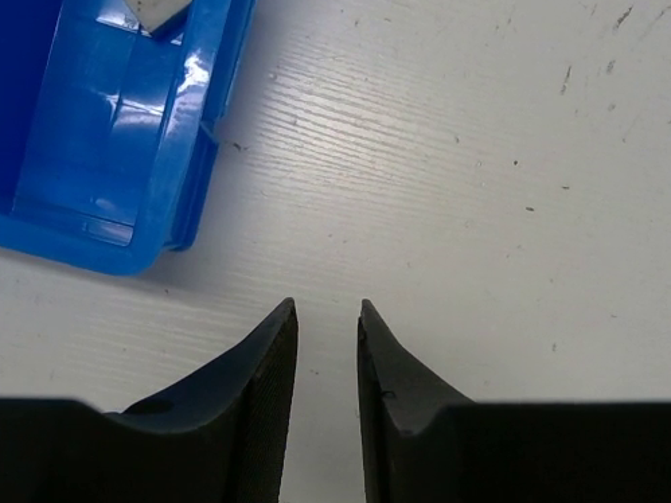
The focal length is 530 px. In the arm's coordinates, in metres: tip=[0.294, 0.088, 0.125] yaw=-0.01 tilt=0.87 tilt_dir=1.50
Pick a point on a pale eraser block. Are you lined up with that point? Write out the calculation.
Pale eraser block: pixel (158, 0)
Going straight down, the gripper lands at: (319, 282)
Offset right in the picture ≈ -0.073 m
Offset up in the picture ≈ 0.128 m
Picture right, in the arm's axes = (cos(yaw), sin(yaw)) = (cos(-0.01), sin(-0.01)) = (1.000, -0.010)
Picture up, in the arm's axes = (-sin(yaw), cos(yaw)) = (0.010, 1.000)
Move = offset right × picture right + offset up × picture up = -0.073 × (1.000, -0.010) + 0.128 × (0.010, 1.000) = (-0.072, 0.129) m
Goal = tip + move = (0.294, 0.088) + (-0.072, 0.129) = (0.222, 0.217) m
Distance to move = √((-0.072)² + 0.129²) = 0.148 m
Lined up (within 0.02 m)? 0.148 ≥ 0.02, so no
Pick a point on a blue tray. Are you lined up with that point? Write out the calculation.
Blue tray: pixel (69, 151)
Going straight down, the gripper lands at: (319, 282)
Offset right in the picture ≈ -0.118 m
Offset up in the picture ≈ 0.062 m
Picture right, in the arm's axes = (cos(yaw), sin(yaw)) = (cos(-0.01), sin(-0.01)) = (1.000, -0.010)
Picture up, in the arm's axes = (-sin(yaw), cos(yaw)) = (0.010, 1.000)
Move = offset right × picture right + offset up × picture up = -0.118 × (1.000, -0.010) + 0.062 × (0.010, 1.000) = (-0.117, 0.063) m
Goal = tip + move = (0.294, 0.088) + (-0.117, 0.063) = (0.177, 0.151) m
Distance to move = √((-0.117)² + 0.063²) = 0.133 m
Lined up (within 0.02 m)? 0.133 ≥ 0.02, so no
